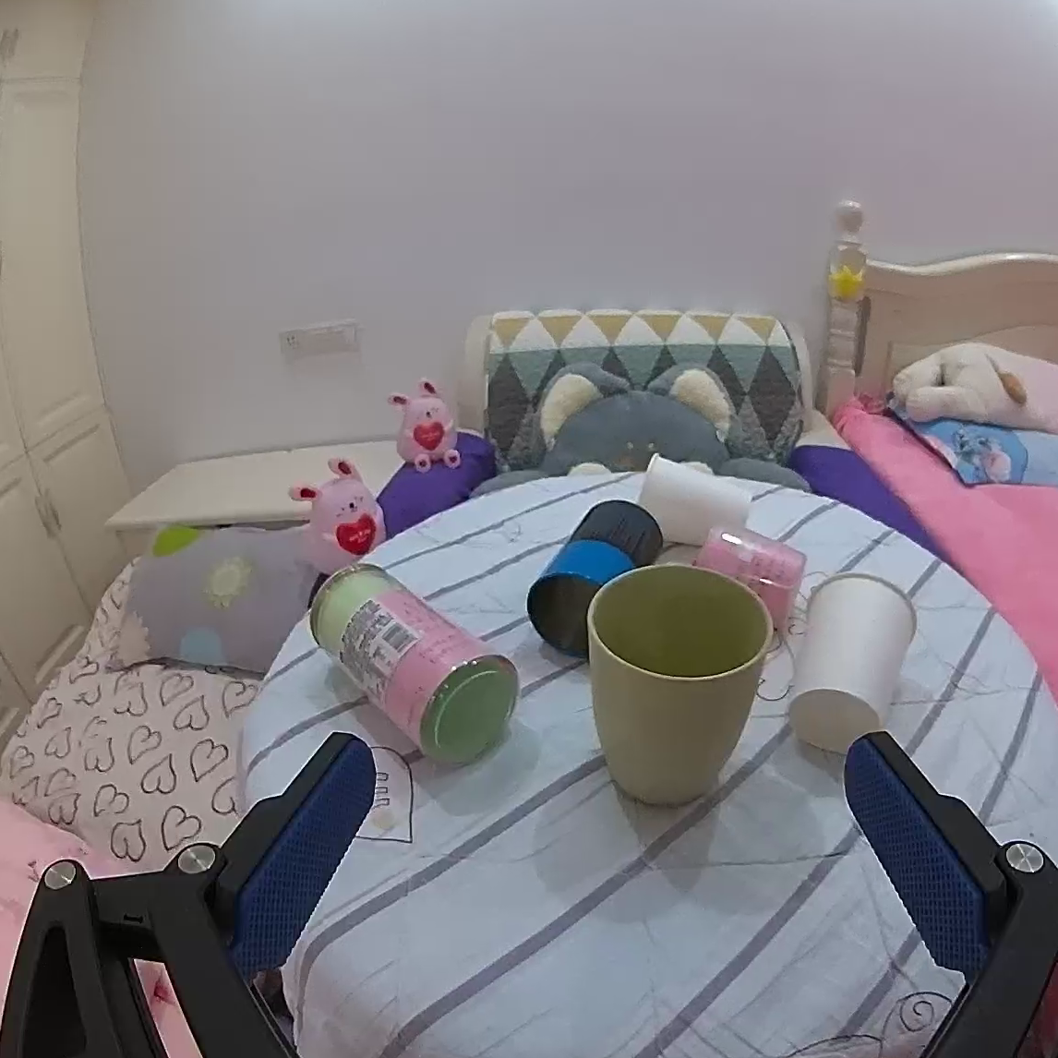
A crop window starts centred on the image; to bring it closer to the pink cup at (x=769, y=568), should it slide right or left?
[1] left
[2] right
2
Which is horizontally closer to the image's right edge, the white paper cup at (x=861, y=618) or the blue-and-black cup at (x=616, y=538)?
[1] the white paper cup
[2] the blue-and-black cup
1
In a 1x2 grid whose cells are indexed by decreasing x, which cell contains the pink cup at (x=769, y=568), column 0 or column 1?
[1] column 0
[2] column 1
1
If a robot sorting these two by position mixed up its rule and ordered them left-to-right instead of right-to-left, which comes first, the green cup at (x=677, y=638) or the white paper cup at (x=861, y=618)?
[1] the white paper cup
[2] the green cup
2
